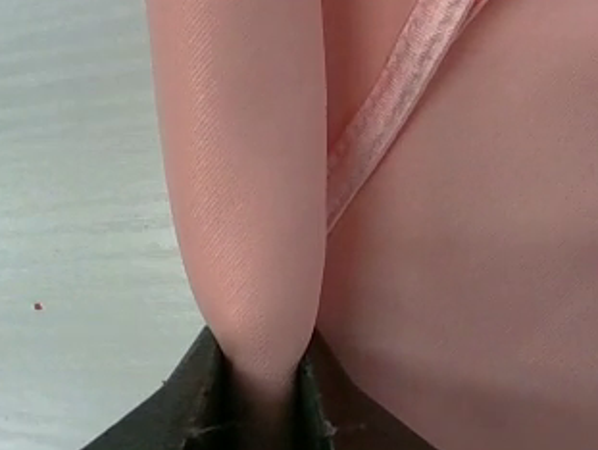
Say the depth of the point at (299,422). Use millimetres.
131 mm from the camera.
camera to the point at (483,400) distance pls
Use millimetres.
Roughly 142 mm.
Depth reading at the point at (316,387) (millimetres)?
That's 118 mm.
